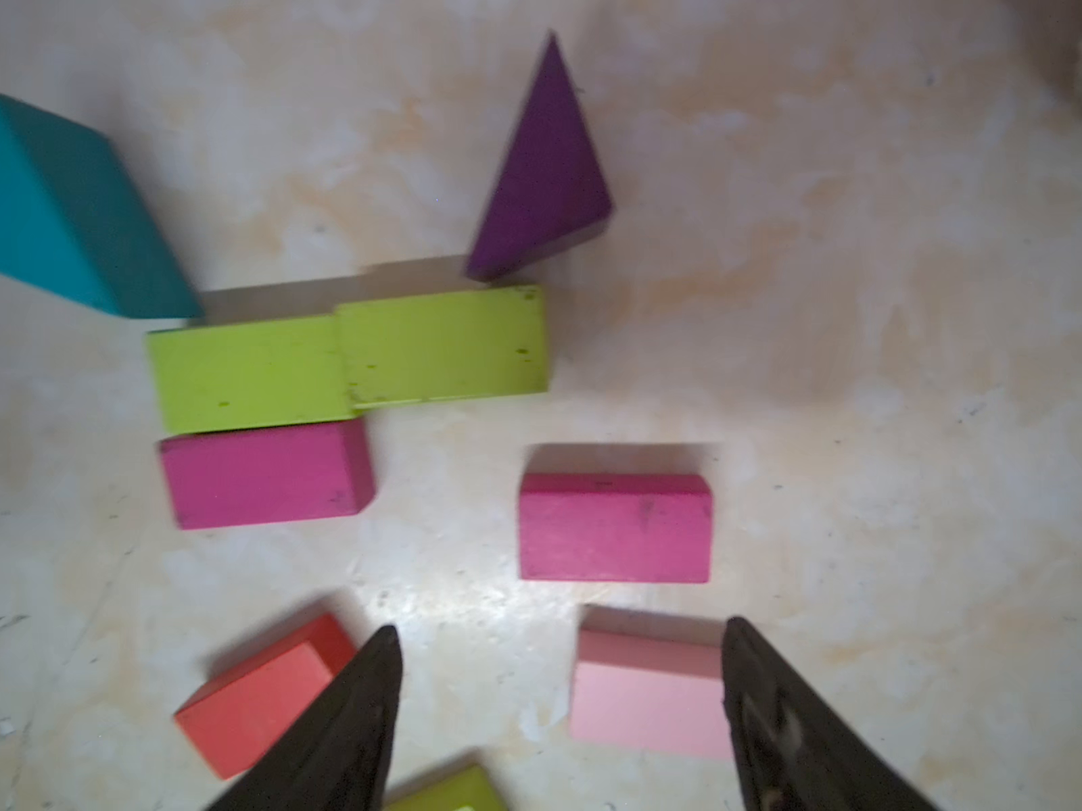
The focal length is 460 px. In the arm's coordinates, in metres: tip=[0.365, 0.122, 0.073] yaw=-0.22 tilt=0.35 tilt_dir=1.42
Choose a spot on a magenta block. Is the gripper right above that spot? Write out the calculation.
Magenta block: pixel (603, 528)
Going straight down, the gripper lands at: (560, 555)
Offset right in the picture ≈ 0.013 m
Offset up in the picture ≈ 0.009 m
Picture right, in the arm's axes = (cos(yaw), sin(yaw)) = (cos(-0.22), sin(-0.22)) = (0.976, -0.218)
Picture up, in the arm's axes = (-sin(yaw), cos(yaw)) = (0.218, 0.976)
Move = offset right × picture right + offset up × picture up = 0.013 × (0.976, -0.218) + 0.009 × (0.218, 0.976) = (0.015, 0.006) m
Goal = tip + move = (0.365, 0.122) + (0.015, 0.006) = (0.380, 0.128) m
Distance to move = √(0.015² + 0.006²) = 0.016 m
Lined up (within 0.02 m)? 0.016 < 0.02, so yes
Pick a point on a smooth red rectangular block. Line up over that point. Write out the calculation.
Smooth red rectangular block: pixel (238, 714)
Going straight down, the gripper lands at: (560, 555)
Offset right in the picture ≈ -0.111 m
Offset up in the picture ≈ -0.059 m
Picture right, in the arm's axes = (cos(yaw), sin(yaw)) = (cos(-0.22), sin(-0.22)) = (0.976, -0.218)
Picture up, in the arm's axes = (-sin(yaw), cos(yaw)) = (0.218, 0.976)
Move = offset right × picture right + offset up × picture up = -0.111 × (0.976, -0.218) + (-0.059) × (0.218, 0.976) = (-0.121, -0.033) m
Goal = tip + move = (0.365, 0.122) + (-0.121, -0.033) = (0.244, 0.089) m
Distance to move = √((-0.121)² + (-0.033)²) = 0.125 m
Lined up already (within 0.02 m)? 0.125 ≥ 0.02, so no
